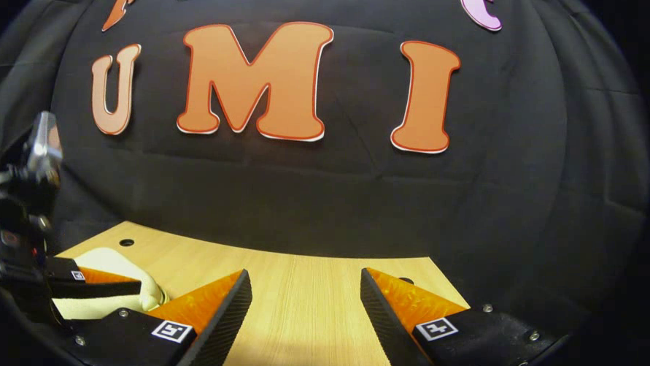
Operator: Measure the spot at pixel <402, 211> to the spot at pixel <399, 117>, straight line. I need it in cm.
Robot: 24.9
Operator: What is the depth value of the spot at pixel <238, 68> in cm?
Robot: 40.4
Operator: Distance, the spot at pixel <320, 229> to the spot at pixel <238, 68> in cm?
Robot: 45.3
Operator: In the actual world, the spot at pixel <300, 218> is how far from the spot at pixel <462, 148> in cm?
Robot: 42.7
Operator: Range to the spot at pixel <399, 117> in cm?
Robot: 45.6
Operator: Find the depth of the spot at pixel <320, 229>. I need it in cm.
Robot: 57.7
